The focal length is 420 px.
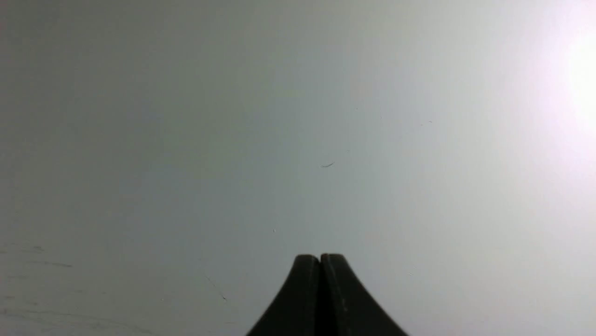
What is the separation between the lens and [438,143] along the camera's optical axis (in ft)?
1.126

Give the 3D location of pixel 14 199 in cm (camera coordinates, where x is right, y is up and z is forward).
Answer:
(-21.1, -1.7, 30.5)

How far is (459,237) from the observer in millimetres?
349

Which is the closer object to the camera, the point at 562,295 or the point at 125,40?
the point at 125,40

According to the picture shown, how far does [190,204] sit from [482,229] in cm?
23.6

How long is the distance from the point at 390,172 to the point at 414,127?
42 millimetres

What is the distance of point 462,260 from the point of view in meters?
0.350

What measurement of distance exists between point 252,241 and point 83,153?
0.457ft

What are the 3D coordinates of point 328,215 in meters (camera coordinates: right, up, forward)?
(0.017, -0.032, 0.333)

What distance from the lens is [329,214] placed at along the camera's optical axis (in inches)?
13.12

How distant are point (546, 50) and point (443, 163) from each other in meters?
0.129

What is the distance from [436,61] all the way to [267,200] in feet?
0.575

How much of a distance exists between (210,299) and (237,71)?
0.175 m

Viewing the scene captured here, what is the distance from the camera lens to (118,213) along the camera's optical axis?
313 millimetres

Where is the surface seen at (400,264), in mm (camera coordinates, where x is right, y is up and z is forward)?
(76, -72, 343)

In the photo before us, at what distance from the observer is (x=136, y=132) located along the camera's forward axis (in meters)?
0.313

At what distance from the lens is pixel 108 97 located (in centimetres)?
31.0

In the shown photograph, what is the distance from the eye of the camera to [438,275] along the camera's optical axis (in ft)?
1.142

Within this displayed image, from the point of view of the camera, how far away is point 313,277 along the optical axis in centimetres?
9.9
